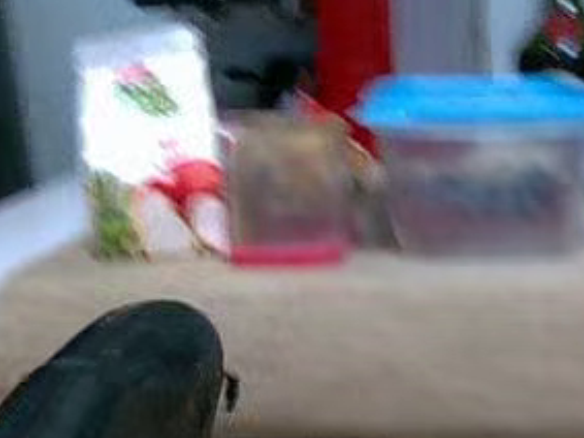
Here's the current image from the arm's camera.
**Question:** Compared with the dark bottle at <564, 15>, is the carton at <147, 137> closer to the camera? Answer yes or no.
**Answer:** yes

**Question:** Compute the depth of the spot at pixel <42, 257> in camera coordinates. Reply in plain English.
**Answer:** Looking through the camera, the spot at pixel <42, 257> is about 0.442 meters away.

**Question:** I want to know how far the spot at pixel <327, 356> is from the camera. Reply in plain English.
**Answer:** The z-distance from the camera to the spot at pixel <327, 356> is 0.383 meters.

